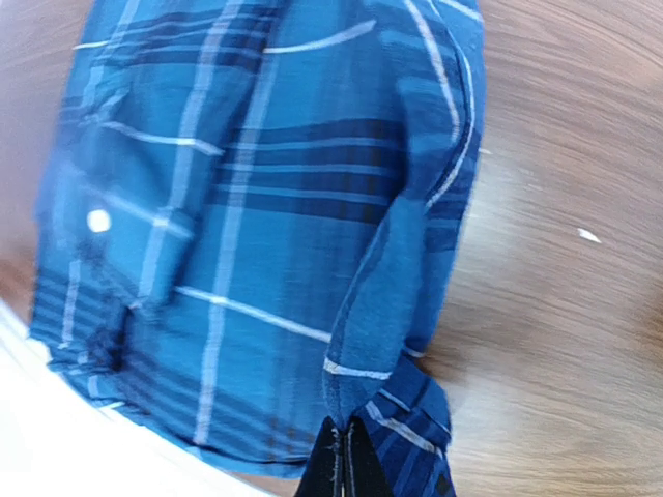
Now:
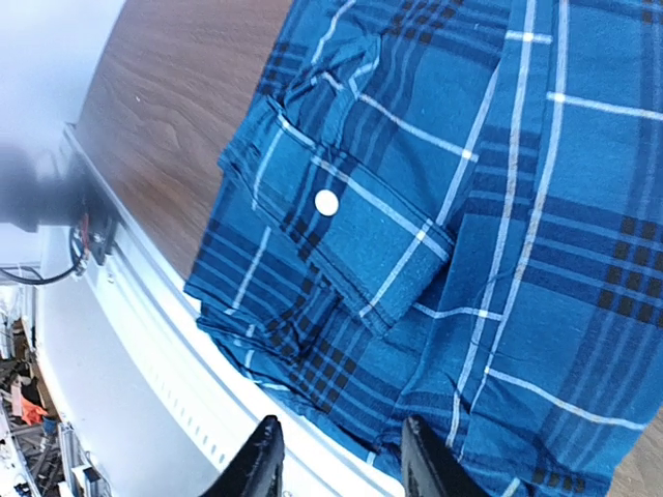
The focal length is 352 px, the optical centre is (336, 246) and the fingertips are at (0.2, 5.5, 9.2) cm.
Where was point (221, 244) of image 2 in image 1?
[47, 286]
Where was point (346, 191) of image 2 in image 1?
[107, 206]
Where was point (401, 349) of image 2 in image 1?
[181, 335]
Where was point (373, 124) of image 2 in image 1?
[119, 143]
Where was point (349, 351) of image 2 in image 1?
[144, 349]
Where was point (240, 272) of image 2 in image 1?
[62, 306]
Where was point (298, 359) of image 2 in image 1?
[115, 368]
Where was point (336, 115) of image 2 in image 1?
[94, 145]
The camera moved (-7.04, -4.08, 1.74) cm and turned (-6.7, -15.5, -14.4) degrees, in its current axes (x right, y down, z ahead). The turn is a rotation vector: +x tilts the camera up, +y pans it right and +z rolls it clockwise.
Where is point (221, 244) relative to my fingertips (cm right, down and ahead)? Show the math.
Match in image 1: (47, 286)
Lens distortion: too large to triangulate
Estimated depth ≈ 21.9 cm
Right of the camera ≈ -7.5 cm
Down from the camera ≈ -0.1 cm
From the fingertips = (right, down, depth) − fingertips = (-7.5, -0.1, 21.9) − (0.2, 5.5, 9.2) = (-7.7, -5.6, 12.7) cm
Would the fingertips close on that exact spot? no
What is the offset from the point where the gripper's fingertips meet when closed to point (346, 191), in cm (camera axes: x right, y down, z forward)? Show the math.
Match in image 1: (107, 206)
Lens distortion: too large to triangulate
Estimated depth ≈ 16.8 cm
Right of the camera = (x − centre x) × depth / focal length = (346 − 336) × 16.8 / 352 = 0.5 cm
Down from the camera = (y − centre y) × depth / focal length = (191 − 246) × 16.8 / 352 = -2.6 cm
From the fingertips = (right, down, depth) − fingertips = (0.5, -2.6, 16.8) − (0.2, 5.5, 9.2) = (0.3, -8.1, 7.6) cm
Would the fingertips close on that exact spot? no
